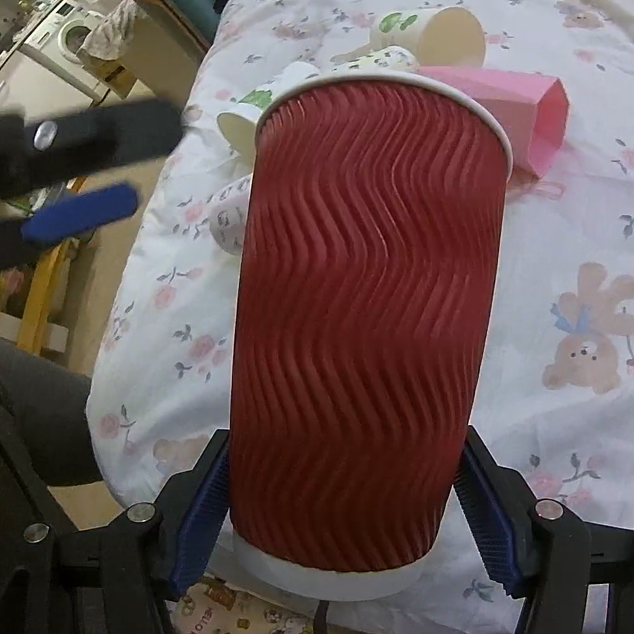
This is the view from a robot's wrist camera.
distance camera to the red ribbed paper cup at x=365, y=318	8.0cm
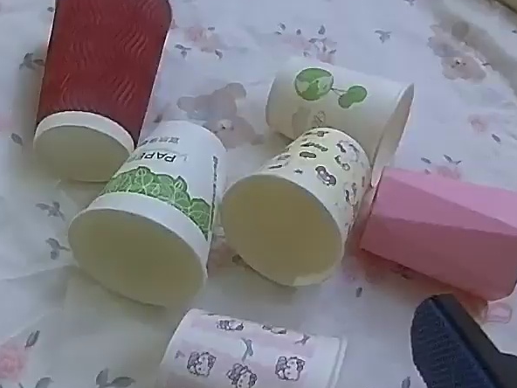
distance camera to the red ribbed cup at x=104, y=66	32.1cm
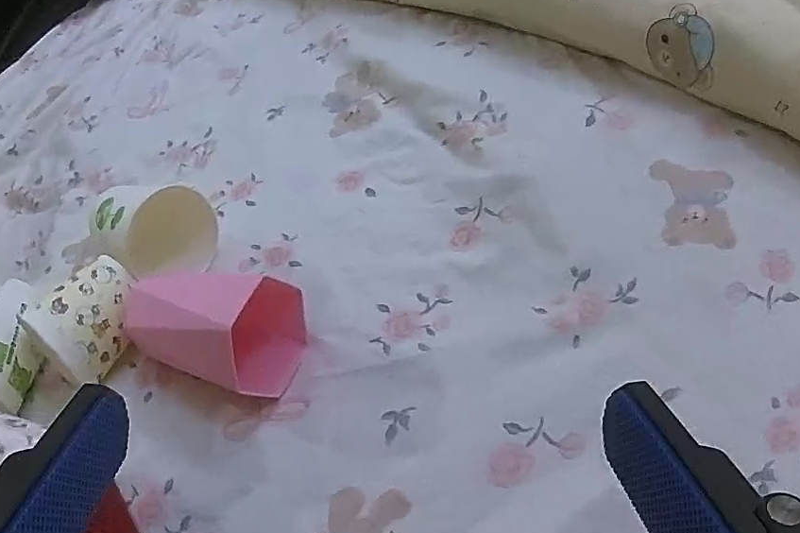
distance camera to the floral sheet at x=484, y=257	33.3cm
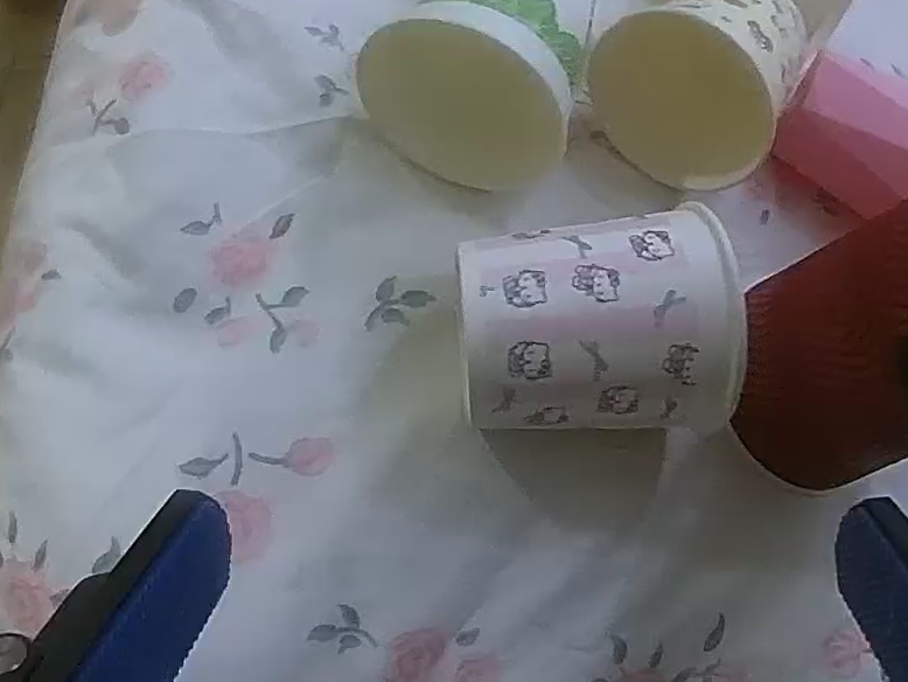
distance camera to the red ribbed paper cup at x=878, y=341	17.6cm
